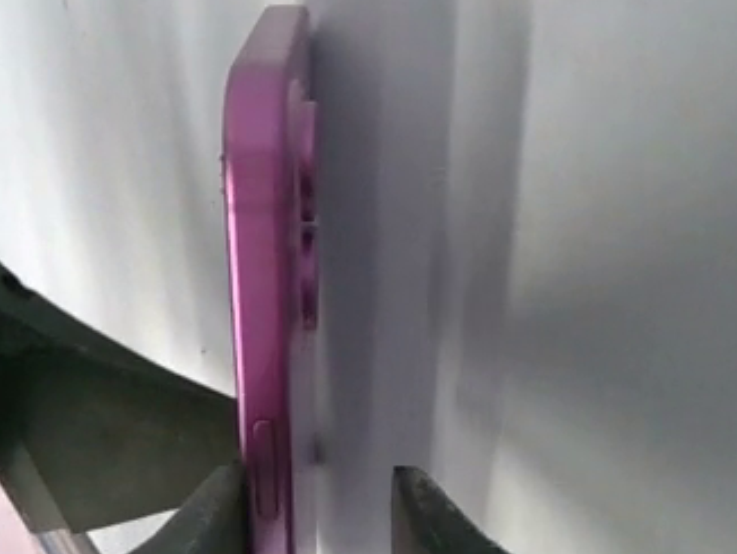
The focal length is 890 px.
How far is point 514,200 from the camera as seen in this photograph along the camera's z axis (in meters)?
0.138

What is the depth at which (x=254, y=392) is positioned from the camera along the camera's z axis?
0.407ft

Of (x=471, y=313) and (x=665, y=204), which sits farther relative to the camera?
(x=471, y=313)

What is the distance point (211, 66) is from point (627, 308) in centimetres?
12.4

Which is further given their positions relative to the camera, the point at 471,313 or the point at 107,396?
the point at 107,396

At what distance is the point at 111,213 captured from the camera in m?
0.297

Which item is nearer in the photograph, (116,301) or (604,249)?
(604,249)

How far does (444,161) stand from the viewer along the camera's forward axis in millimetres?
150

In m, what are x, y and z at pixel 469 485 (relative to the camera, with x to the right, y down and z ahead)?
(0.019, 0.040, 0.166)

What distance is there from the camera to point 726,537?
119 mm

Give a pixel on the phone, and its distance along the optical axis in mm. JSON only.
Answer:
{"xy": [270, 286], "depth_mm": 117}

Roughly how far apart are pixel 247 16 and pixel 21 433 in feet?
0.358

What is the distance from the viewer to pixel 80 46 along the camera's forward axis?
0.922ft

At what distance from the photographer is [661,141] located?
11.4 centimetres

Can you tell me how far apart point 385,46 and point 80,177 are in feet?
0.632

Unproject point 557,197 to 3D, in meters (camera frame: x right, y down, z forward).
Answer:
(0.027, -0.011, 0.131)

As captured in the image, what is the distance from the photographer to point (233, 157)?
11.1 centimetres

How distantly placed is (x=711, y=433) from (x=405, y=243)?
66 mm
